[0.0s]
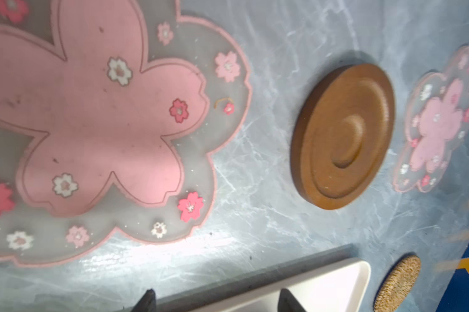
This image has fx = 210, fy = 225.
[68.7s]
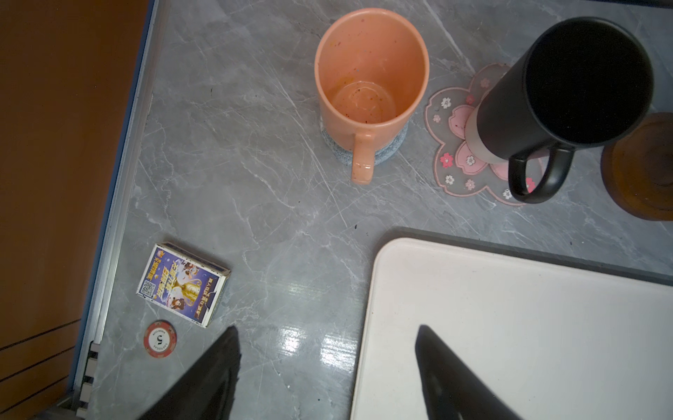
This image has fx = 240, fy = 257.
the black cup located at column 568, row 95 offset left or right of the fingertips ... 221 mm right
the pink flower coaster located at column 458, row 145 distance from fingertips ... 263 mm
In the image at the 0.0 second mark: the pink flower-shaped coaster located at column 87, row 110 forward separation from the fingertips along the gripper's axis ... 42 mm
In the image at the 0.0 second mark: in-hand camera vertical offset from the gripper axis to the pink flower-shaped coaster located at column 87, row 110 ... 71 mm up
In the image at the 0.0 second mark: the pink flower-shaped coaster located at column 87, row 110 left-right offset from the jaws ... 59 mm left
